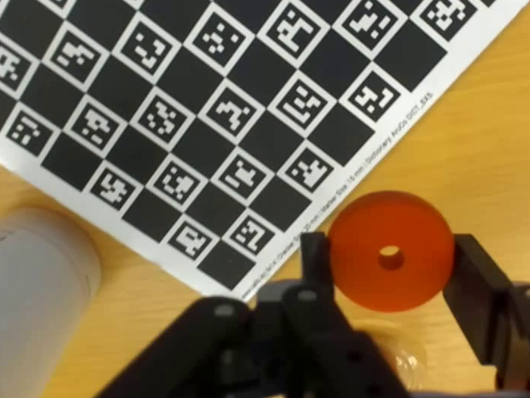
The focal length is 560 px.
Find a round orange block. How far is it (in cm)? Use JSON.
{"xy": [392, 238], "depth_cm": 15.5}
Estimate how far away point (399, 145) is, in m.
0.230
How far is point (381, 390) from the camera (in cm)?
8.9
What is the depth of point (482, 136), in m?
0.225
